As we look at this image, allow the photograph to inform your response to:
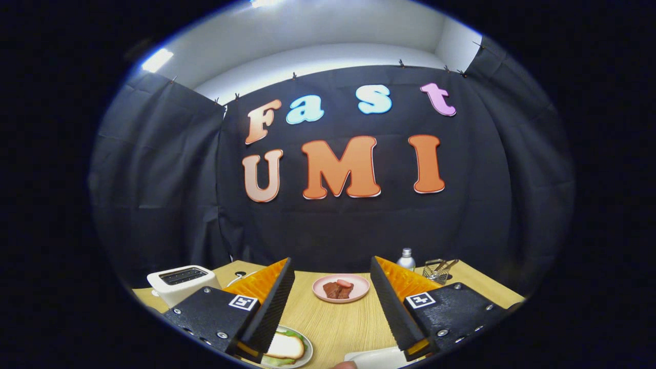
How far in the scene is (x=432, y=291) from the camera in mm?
63

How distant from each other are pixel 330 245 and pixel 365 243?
0.550 feet

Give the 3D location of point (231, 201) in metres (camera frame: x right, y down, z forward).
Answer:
(-0.674, 0.079, 0.970)

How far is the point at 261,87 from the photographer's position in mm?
1056

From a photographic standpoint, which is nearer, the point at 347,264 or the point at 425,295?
the point at 425,295

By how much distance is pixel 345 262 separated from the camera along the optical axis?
0.74 m

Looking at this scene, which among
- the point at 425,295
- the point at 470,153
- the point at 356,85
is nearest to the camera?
the point at 425,295

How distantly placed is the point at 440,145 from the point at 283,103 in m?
0.95

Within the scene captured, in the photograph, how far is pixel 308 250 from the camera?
31.46 inches

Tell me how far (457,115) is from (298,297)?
1211 mm

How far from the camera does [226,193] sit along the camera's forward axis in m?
0.99

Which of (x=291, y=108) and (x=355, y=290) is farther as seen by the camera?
(x=291, y=108)

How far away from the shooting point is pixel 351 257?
0.74 meters

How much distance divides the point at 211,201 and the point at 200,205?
0.09m

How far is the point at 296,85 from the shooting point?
0.90 m

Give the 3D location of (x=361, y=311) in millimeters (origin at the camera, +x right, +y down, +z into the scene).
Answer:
(80, 387, 348)

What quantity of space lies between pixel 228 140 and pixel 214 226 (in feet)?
2.34

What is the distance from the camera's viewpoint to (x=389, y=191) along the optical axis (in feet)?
2.36

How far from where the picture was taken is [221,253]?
35.48 inches

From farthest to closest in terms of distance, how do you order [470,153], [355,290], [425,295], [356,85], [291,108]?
[291,108] → [356,85] → [470,153] → [355,290] → [425,295]

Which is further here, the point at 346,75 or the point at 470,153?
the point at 346,75

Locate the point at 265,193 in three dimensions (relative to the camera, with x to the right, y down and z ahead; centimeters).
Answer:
(-38.0, 1.7, 88.9)

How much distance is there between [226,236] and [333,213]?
79.7 centimetres
